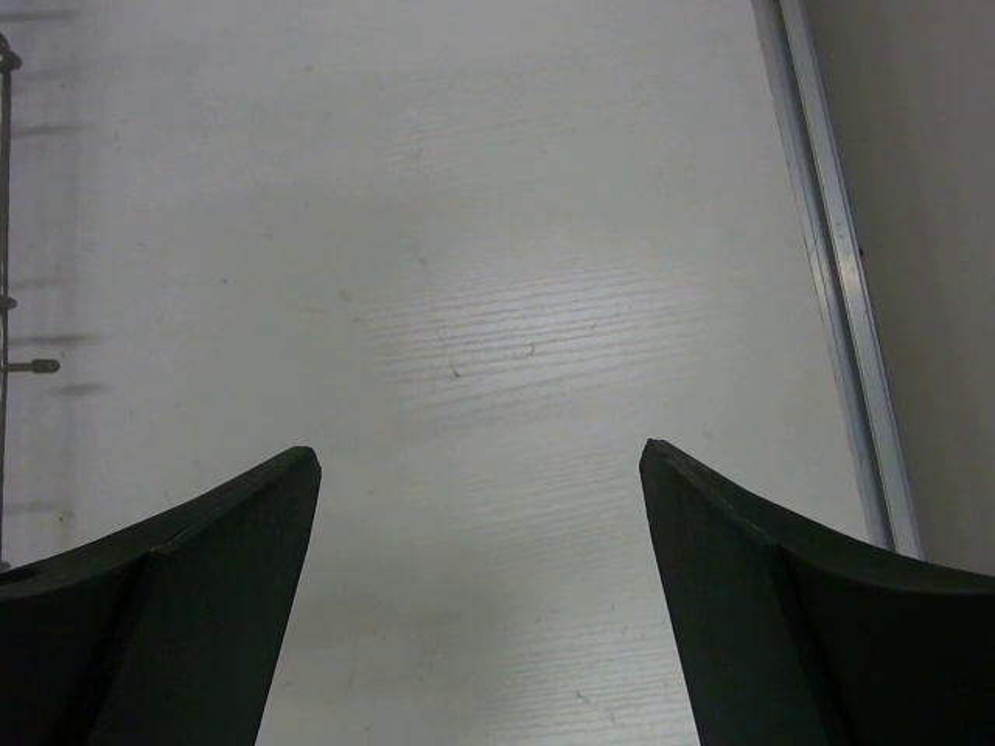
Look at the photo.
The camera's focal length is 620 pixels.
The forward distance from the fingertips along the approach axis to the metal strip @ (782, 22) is 27.2 centimetres.
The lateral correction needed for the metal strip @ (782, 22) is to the right.
